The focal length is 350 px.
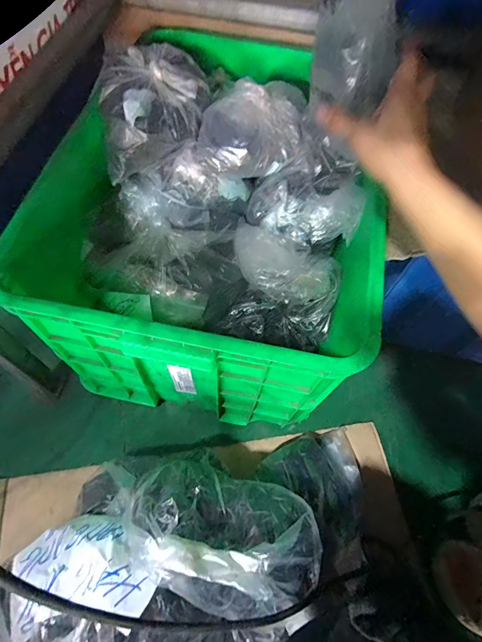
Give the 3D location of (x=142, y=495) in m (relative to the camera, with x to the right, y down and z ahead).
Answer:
(-0.108, 0.191, 0.388)

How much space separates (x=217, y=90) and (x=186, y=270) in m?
0.35

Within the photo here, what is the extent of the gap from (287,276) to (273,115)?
24.0cm

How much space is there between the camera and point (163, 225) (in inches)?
21.01

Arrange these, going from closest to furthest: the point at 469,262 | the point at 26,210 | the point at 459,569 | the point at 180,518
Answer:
the point at 469,262, the point at 180,518, the point at 26,210, the point at 459,569

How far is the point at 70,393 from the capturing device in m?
0.59

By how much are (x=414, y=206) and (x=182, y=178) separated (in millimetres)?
353

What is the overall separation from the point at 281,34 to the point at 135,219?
406 mm

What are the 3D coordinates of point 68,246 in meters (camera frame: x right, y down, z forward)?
(-0.240, -0.103, 0.491)

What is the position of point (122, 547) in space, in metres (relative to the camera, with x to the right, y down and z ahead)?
(-0.126, 0.242, 0.377)

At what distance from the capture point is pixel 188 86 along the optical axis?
1.651 feet

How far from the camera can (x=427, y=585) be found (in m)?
0.48

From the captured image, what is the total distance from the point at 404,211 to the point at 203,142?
13.35 inches

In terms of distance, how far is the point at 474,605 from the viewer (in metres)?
0.46

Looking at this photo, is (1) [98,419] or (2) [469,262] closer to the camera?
(2) [469,262]

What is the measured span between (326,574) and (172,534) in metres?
0.19

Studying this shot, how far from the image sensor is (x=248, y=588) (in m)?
0.32

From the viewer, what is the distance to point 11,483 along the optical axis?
0.53 meters

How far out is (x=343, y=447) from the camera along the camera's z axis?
580 mm

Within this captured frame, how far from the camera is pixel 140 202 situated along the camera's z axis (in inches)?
21.45

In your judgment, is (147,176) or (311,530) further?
(147,176)

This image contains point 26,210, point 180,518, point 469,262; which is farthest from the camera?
point 26,210

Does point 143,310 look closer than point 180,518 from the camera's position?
No
